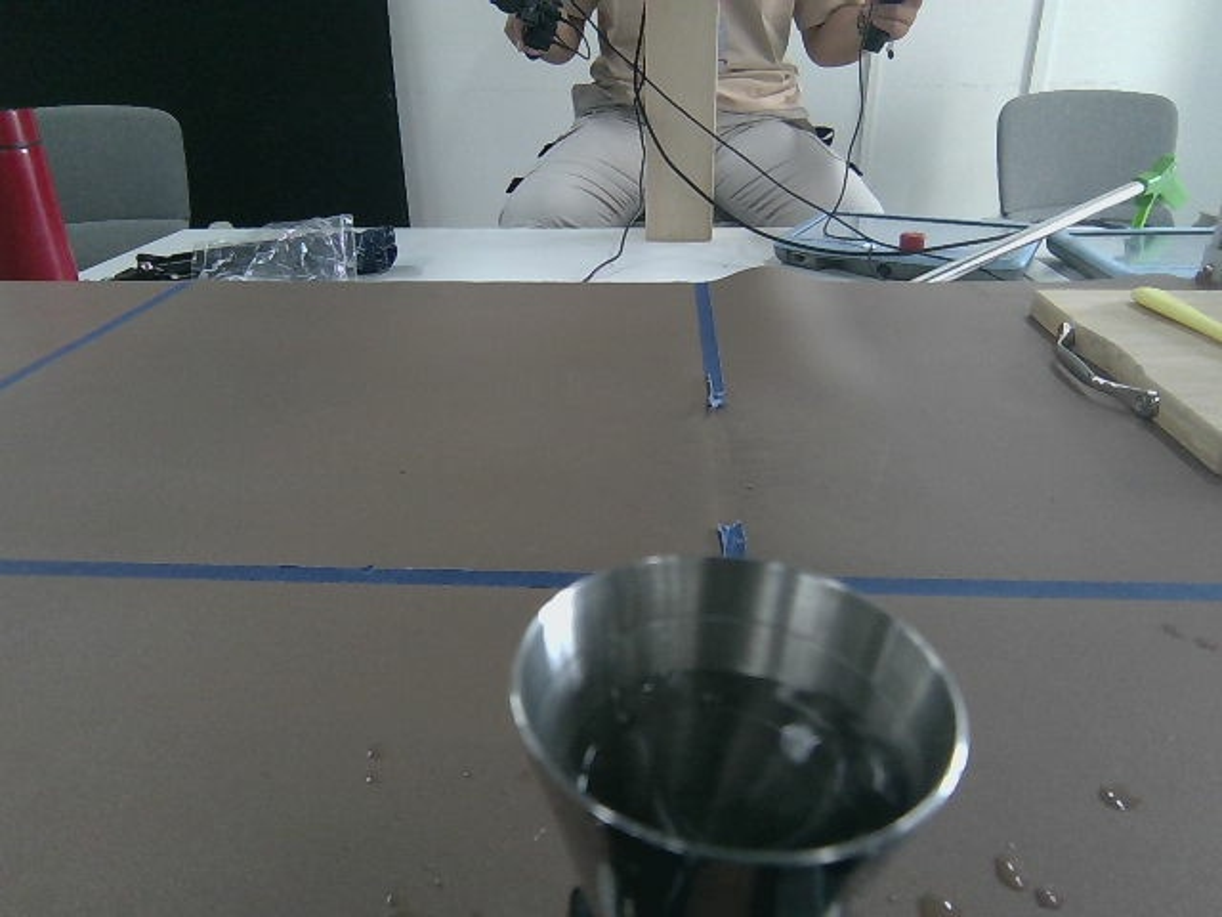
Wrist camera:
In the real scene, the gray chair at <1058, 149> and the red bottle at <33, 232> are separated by 1992 mm, point to point.
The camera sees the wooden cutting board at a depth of 485 mm.
